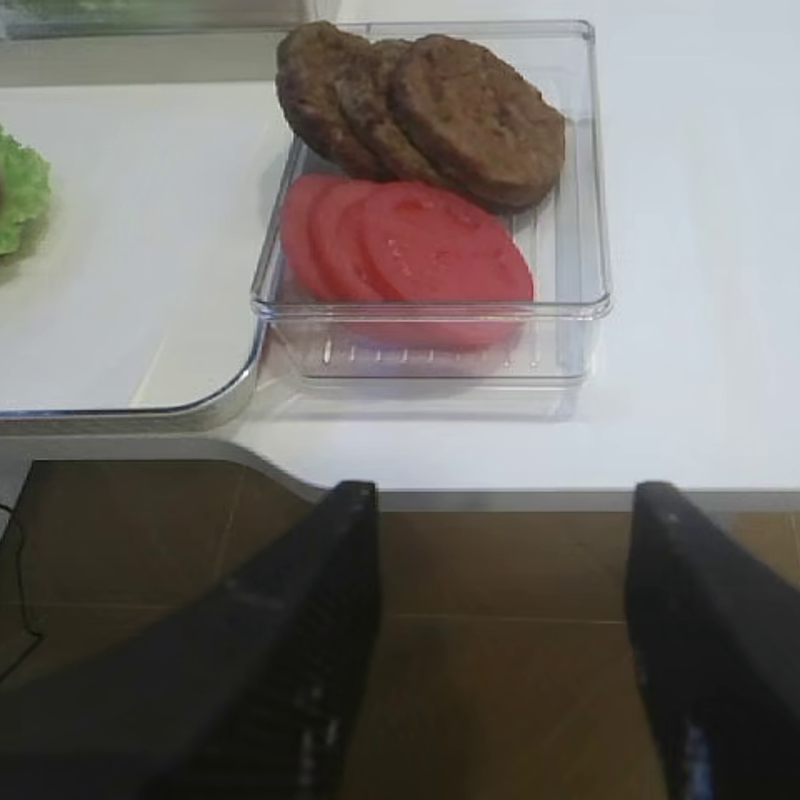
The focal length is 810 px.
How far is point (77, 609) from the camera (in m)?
1.196
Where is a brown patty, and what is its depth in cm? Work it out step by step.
Position in the image: (480, 124)
Edge pixels: (405, 53), (551, 187)
Apparent span = sqrt((551 - 405)^2 + (187 - 53)^2) = 198 px
True span: about 8.8 cm
Depth = focal length * true span / apparent span = 810 * 8.8 / 198 = 36.0 cm
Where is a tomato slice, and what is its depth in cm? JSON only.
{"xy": [437, 249], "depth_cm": 33.7}
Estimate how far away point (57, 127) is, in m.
0.440
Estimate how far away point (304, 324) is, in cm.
30.9
